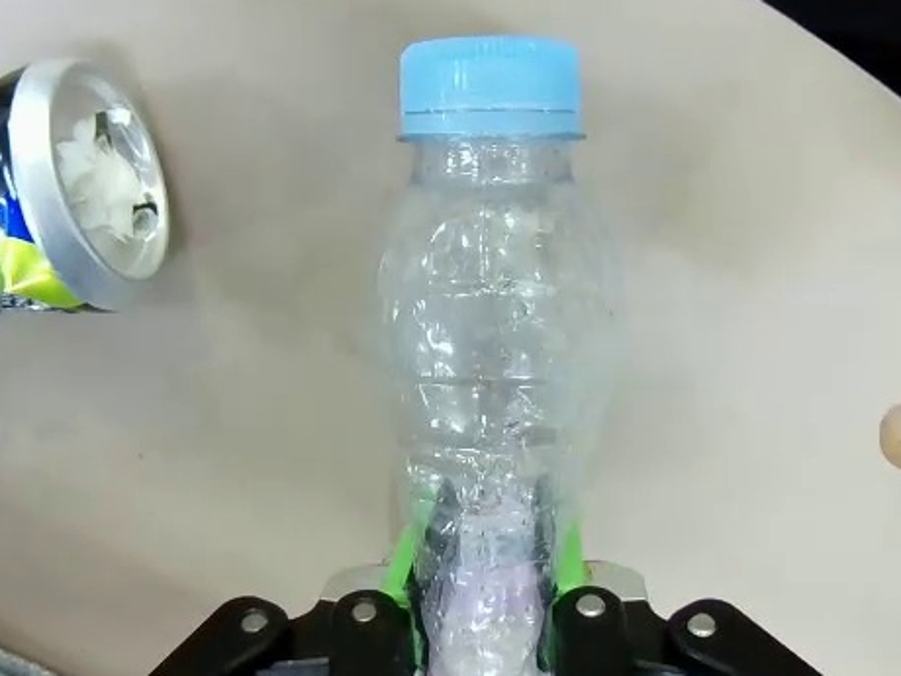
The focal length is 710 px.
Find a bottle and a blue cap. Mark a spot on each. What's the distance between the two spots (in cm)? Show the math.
Bottle: at (494, 267), depth ~ 10.5 cm
Blue cap: at (508, 85), depth ~ 10.1 cm
Gap across the image ~ 2.7 cm
Depth gap = 10.5 - 10.1 = 0.4 cm
Total distance = sqrt(gap across the image**2 + depth gap**2) = sqrt(2.7**2 + 0.4**2) = 2.7 cm
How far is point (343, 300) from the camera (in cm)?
16.0
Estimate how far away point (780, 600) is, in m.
0.203
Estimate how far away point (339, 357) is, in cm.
16.4
